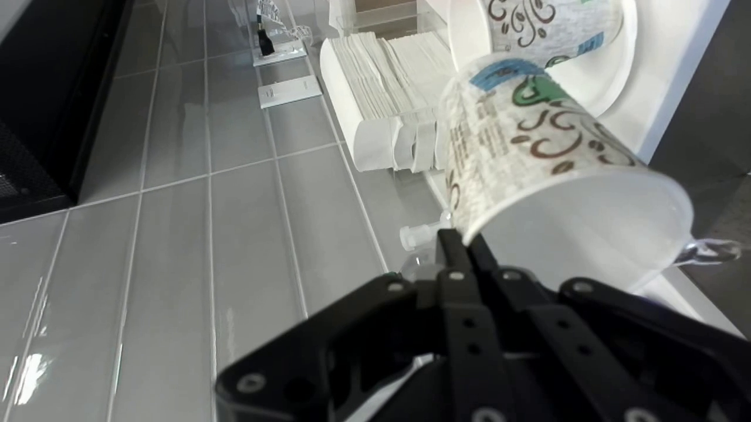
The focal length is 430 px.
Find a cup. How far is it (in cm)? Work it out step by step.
Location: (577, 214)
Edge pixels: (440, 103), (650, 280)
Apparent size = sqrt((650 - 440)**2 + (280 - 103)**2) = 275 px
Real size ~ 12.7 cm
Distance from the camera = focal length * real size / apparent size = 430 * 12.7 / 275 = 19.9 cm
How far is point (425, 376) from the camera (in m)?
0.090
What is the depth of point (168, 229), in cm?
57.1
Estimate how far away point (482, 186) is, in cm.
15.5
